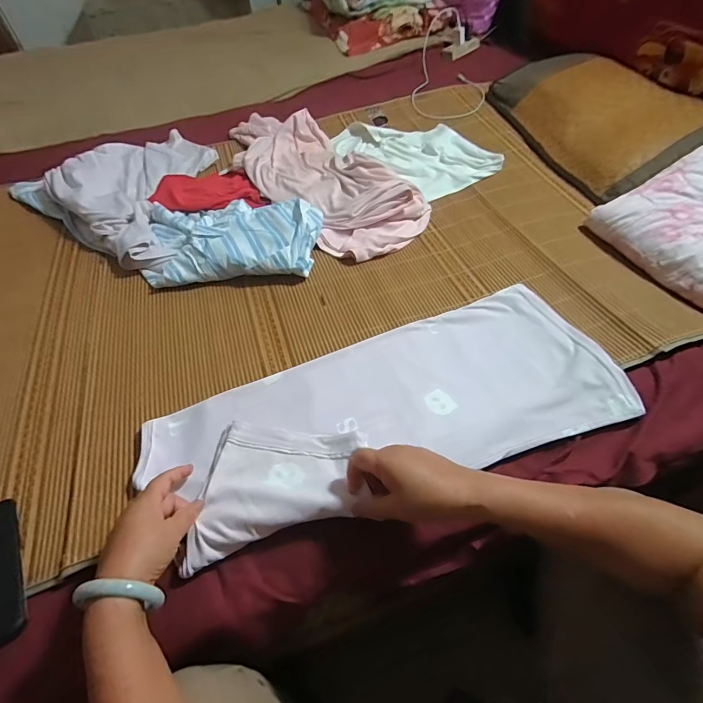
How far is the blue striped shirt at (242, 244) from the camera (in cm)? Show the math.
Opposite edges: (152, 232), (323, 225)
Actual size ≈ 33.1 cm
Apparent size = √((323 - 152)² + (232 - 225)²) = 171 px
Focal length ≈ 410 px
Depth = focal length × actual size / apparent size = 410 × 33.1 / 171 = 79.4 cm
